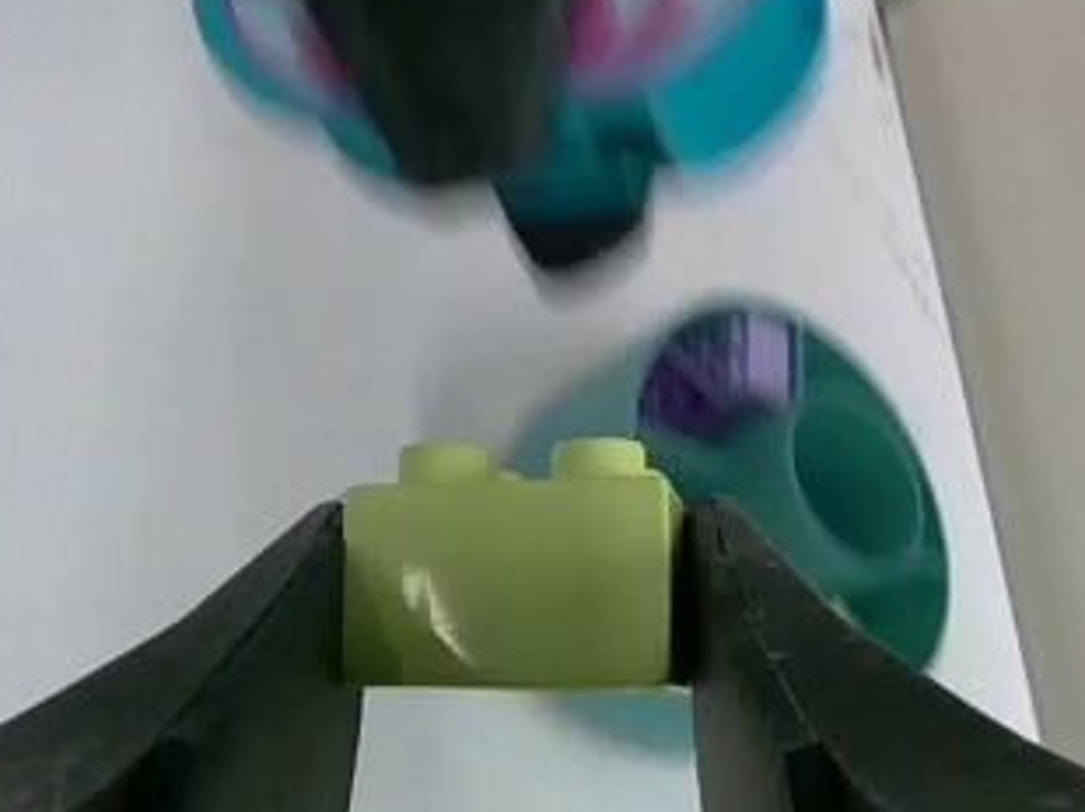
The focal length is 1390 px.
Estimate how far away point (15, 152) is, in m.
0.433
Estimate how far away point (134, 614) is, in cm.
40.0
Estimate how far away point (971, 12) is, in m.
0.807
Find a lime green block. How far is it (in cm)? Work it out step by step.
Location: (488, 579)
Edges: (348, 563), (670, 563)
Apparent size = 670 - 348 = 322 px
Real size ~ 3.0 cm
Depth = focal length * real size / apparent size = 1390 * 3.0 / 322 = 13.0 cm
